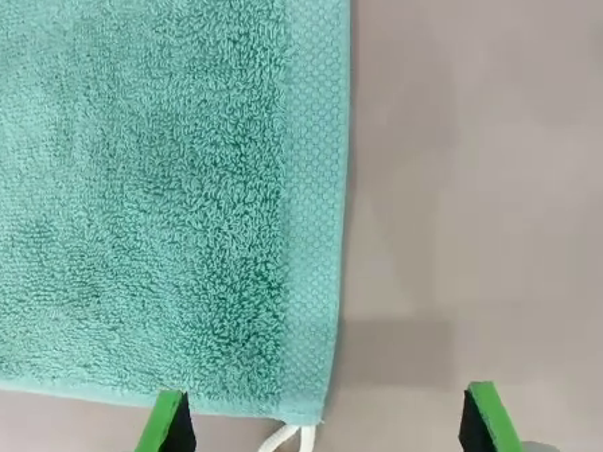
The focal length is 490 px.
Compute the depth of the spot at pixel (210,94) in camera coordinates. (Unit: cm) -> 15
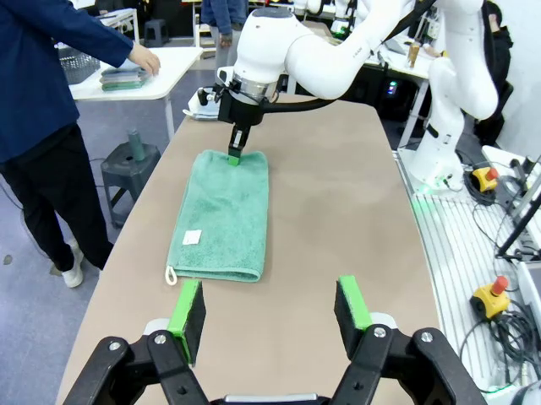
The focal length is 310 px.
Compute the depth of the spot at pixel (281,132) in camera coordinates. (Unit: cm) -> 82
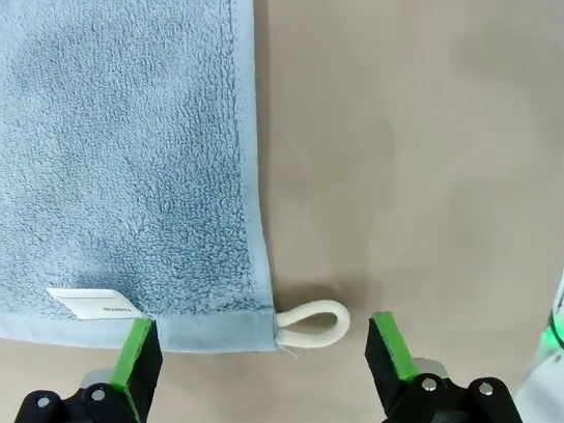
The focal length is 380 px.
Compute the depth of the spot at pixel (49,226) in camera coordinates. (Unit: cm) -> 14
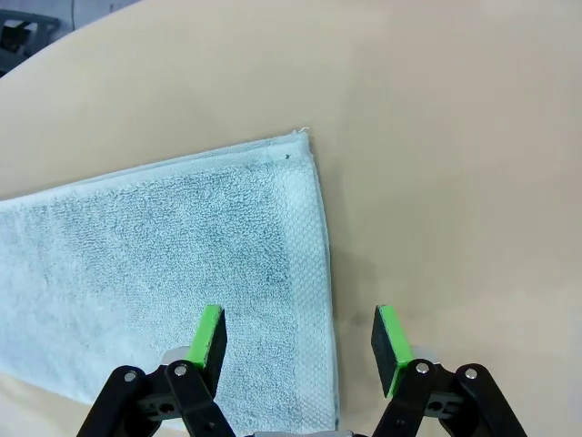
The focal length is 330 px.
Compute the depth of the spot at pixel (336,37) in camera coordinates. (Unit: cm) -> 13
